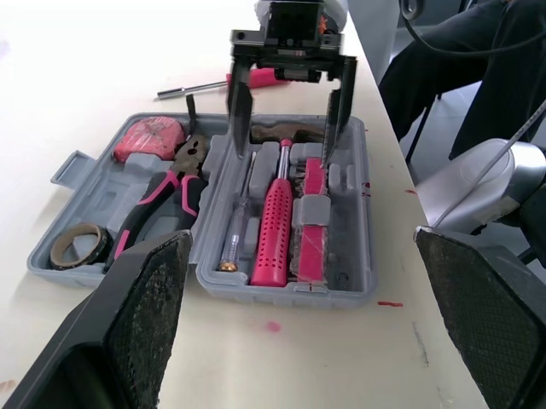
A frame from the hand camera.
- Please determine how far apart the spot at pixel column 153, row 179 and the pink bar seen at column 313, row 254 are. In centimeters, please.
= 15.0
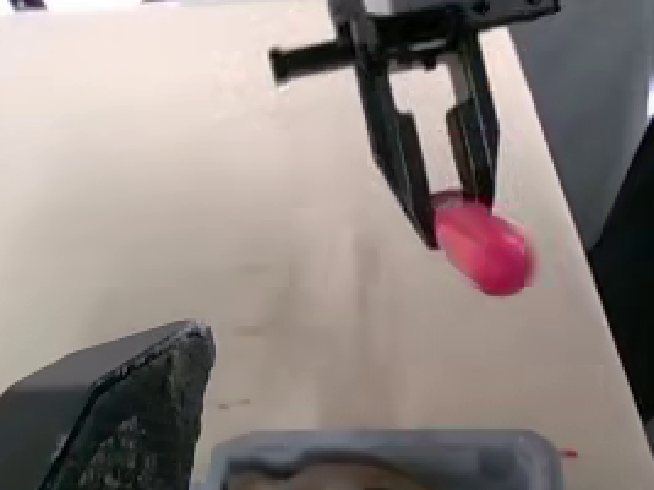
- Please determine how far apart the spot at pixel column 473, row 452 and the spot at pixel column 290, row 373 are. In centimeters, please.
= 9.5
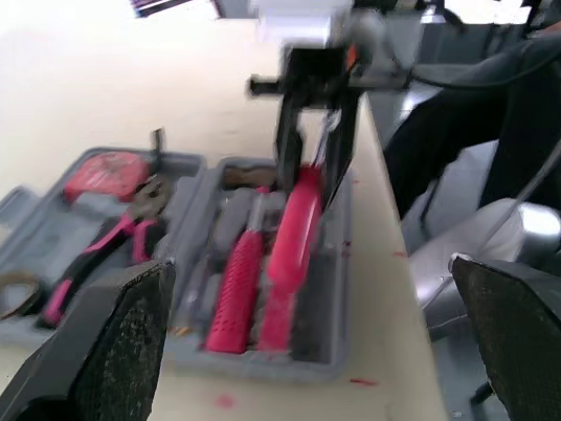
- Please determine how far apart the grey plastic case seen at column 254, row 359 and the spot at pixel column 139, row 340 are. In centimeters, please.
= 16.1
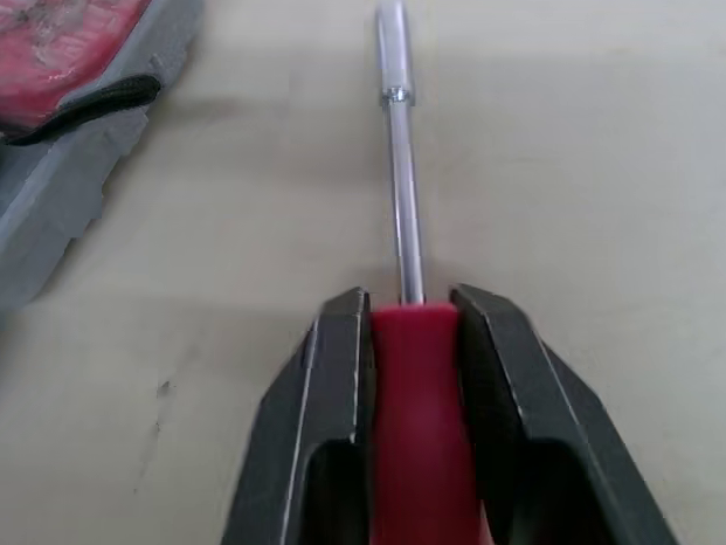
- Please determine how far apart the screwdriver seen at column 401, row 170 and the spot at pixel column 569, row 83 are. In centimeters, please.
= 6.0
